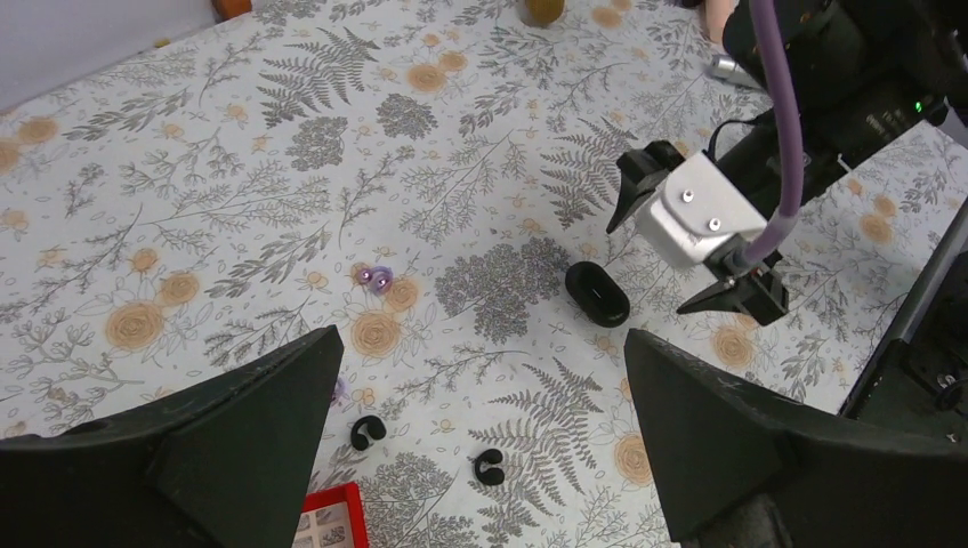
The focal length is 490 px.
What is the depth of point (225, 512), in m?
0.086
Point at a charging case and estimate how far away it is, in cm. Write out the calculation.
Location: (597, 293)
Edge pixels: (580, 309), (613, 280)
Span in pixels = sqrt((613 - 580)^2 + (309 - 280)^2) = 44 px
Real span: about 3.9 cm
Distance = focal length * real span / span in pixels = 490 * 3.9 / 44 = 43.4 cm
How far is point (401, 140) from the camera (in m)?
0.486
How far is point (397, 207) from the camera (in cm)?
45.6
